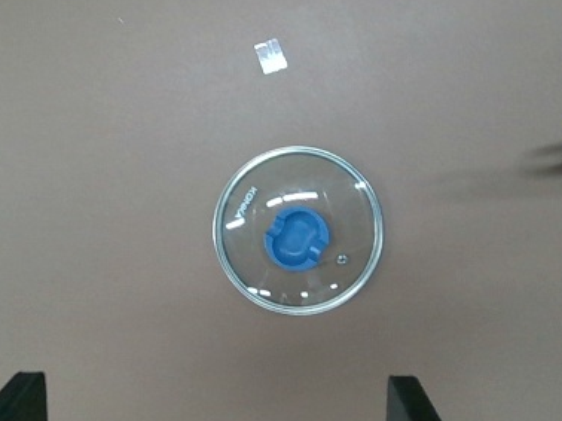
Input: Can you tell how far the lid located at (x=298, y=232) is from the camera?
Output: Approximately 559 millimeters
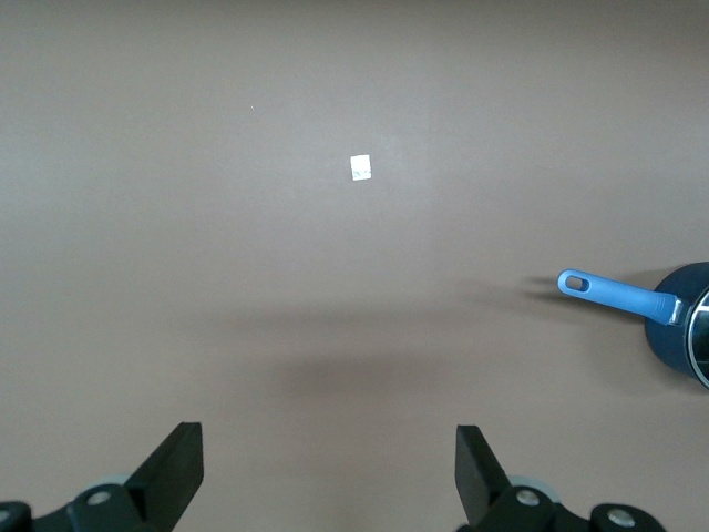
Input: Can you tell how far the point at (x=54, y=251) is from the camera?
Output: Approximately 578 millimeters
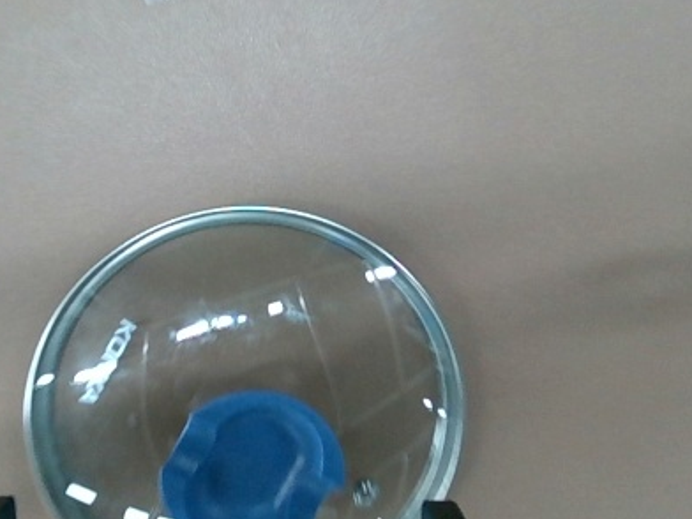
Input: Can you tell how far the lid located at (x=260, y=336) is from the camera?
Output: Approximately 265 millimeters
